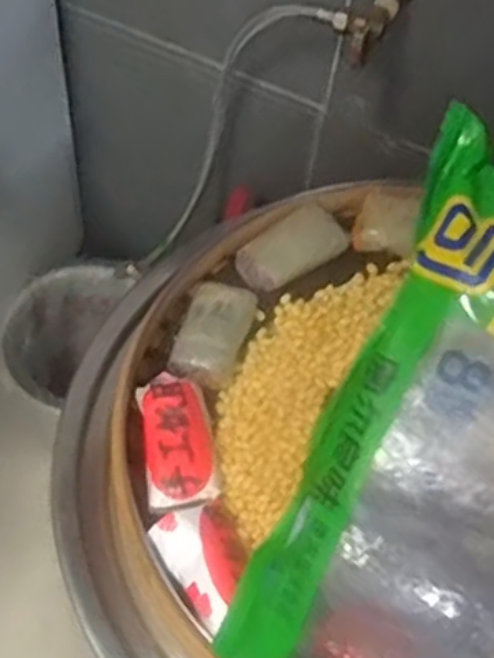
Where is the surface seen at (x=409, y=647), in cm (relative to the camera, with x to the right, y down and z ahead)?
(5.7, 11.1, 30.1)

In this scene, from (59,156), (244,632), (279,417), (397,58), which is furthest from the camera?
(59,156)

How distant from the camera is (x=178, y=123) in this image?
1243mm

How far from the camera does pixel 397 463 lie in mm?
298

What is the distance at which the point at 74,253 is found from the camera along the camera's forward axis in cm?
141.6

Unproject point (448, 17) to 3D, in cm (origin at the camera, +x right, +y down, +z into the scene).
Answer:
(19.4, -30.1, 93.2)

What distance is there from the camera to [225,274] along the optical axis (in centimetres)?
84.1

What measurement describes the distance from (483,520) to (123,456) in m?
0.484

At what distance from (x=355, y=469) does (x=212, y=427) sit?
0.446 meters

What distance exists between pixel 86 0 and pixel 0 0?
13.4 cm

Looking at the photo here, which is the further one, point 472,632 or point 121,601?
point 121,601

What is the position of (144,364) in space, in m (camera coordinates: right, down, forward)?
(-0.092, 0.032, 0.789)

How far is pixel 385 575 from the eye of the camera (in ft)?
0.987

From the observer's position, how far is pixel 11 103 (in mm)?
1168

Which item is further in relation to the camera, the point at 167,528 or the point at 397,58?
the point at 397,58

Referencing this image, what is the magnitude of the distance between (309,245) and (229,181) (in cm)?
38.2

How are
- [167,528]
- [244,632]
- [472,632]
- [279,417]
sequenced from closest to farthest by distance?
[472,632]
[244,632]
[167,528]
[279,417]

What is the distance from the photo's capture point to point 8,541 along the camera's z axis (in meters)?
1.371

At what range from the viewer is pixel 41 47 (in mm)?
1147

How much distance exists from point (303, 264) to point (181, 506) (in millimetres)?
259

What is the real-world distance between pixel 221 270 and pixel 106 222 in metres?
0.614

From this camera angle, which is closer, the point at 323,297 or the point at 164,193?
the point at 323,297

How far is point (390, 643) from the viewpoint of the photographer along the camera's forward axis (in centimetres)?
30.3
